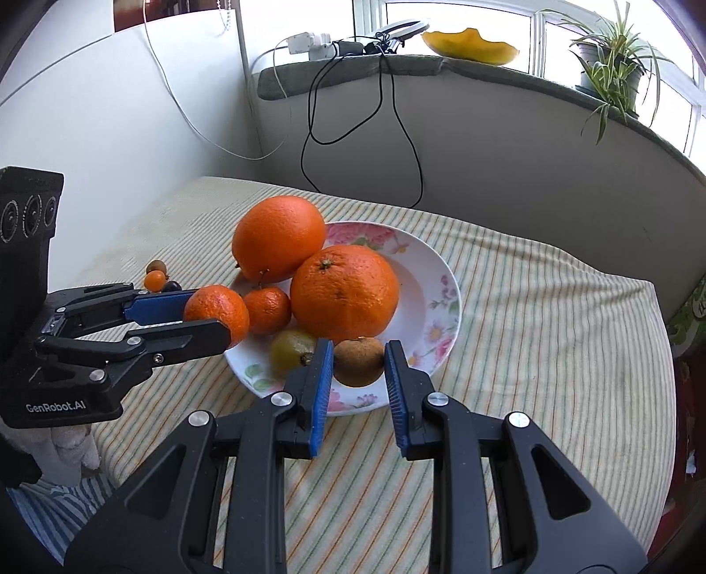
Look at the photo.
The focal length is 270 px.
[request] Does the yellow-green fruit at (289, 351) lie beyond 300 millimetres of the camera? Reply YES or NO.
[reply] NO
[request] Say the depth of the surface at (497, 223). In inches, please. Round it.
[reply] approximately 18 inches
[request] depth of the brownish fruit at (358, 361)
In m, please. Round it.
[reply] approximately 0.11 metres
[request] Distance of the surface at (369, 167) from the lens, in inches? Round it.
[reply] approximately 20 inches
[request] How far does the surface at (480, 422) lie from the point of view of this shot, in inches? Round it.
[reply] approximately 3 inches
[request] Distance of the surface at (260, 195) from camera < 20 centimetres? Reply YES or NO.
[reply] NO
